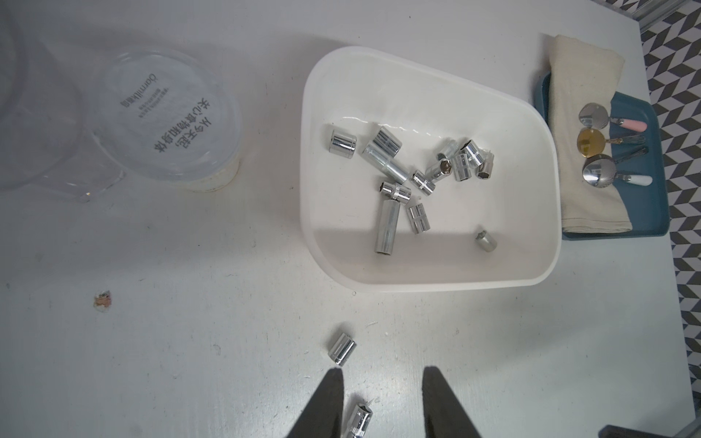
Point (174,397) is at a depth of 178 mm.
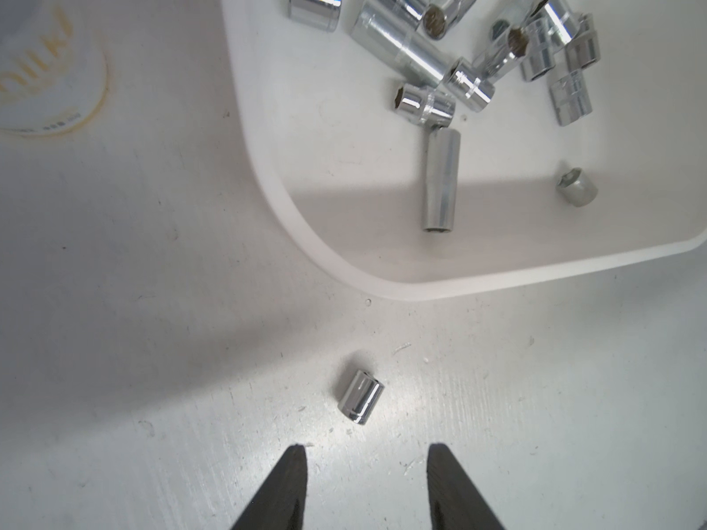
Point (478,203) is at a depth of 189 mm.
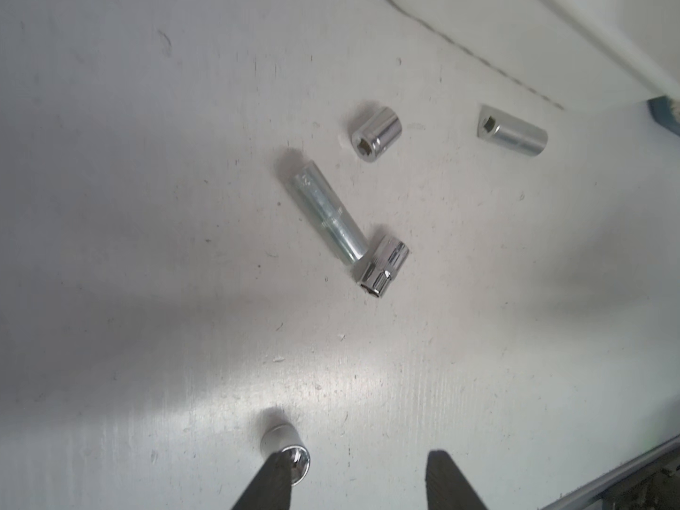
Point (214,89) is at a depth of 143 mm.
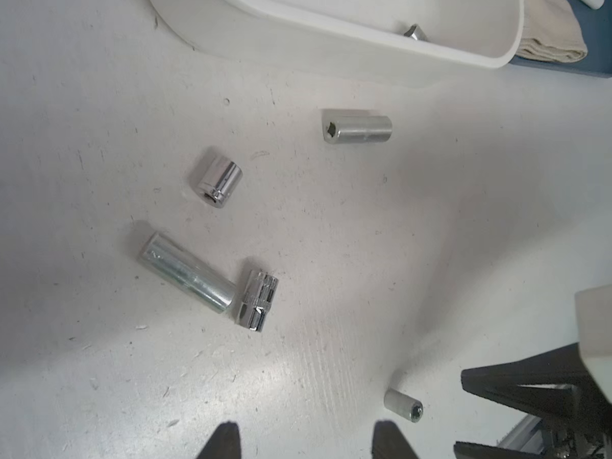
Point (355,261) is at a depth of 246 mm.
